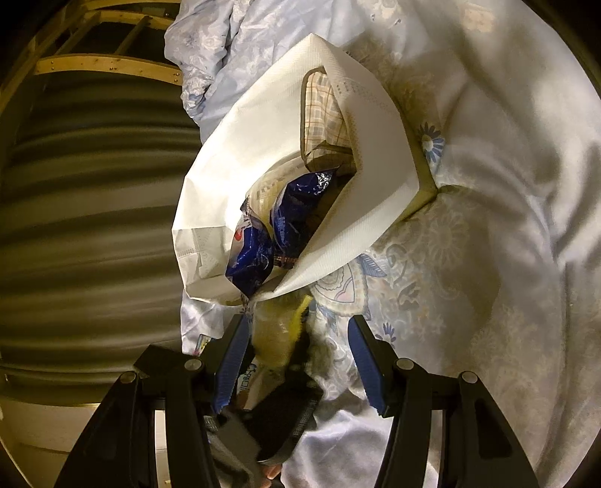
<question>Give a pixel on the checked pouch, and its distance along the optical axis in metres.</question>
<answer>column 323, row 113, 0.119m</answer>
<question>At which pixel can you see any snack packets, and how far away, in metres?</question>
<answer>column 255, row 259, 0.152m</answer>
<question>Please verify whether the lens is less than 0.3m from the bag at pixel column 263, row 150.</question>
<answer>yes</answer>
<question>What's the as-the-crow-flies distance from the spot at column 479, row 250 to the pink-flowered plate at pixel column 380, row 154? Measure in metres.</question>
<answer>not in the image</answer>
